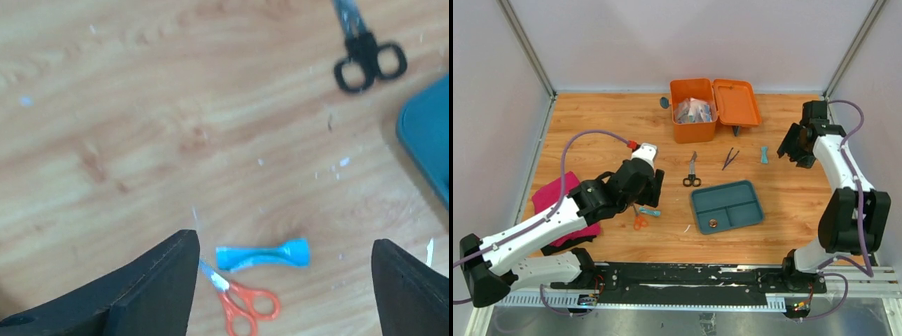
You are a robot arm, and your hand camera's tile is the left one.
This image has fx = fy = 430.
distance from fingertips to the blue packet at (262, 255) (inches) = 8.0
